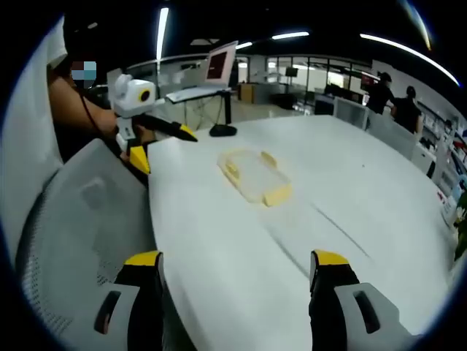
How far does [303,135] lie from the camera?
561mm

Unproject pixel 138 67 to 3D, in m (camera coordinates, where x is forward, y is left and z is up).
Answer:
(3.638, 3.510, 4.040)

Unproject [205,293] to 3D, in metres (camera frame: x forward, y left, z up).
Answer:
(0.153, 0.038, -0.142)

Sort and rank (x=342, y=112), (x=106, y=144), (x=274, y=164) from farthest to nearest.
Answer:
(x=342, y=112) → (x=274, y=164) → (x=106, y=144)

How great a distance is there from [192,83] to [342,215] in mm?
5848

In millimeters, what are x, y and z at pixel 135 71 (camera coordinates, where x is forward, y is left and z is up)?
(3672, 3612, 3878)

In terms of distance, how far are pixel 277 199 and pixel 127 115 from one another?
322 millimetres

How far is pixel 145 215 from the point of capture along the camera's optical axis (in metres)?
0.261

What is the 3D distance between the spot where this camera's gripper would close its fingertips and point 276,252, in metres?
0.099

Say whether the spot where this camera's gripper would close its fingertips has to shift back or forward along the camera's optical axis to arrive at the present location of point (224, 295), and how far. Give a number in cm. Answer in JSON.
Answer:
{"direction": "forward", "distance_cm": 2.4}

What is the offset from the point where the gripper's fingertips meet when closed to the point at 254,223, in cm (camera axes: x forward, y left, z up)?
(11.4, -1.9, -1.6)

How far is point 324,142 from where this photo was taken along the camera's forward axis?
51.1 centimetres

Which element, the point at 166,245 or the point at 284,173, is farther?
the point at 284,173

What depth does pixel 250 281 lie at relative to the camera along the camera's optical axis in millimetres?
167

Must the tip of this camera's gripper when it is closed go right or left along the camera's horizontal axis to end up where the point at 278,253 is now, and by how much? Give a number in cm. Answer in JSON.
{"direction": "right", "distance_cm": 5.1}

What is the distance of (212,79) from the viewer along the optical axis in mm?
695

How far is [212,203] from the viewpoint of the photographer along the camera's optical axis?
0.922 ft

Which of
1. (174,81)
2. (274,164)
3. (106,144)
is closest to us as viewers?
(106,144)

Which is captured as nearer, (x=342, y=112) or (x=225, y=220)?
(x=225, y=220)

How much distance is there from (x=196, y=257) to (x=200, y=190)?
14.3 centimetres

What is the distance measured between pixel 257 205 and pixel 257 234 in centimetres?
6.0

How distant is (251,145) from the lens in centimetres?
47.1

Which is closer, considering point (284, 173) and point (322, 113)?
point (284, 173)

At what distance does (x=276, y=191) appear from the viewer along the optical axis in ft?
0.970

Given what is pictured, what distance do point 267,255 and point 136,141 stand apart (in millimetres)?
268

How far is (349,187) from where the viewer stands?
304 millimetres

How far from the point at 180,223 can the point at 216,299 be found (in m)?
0.139
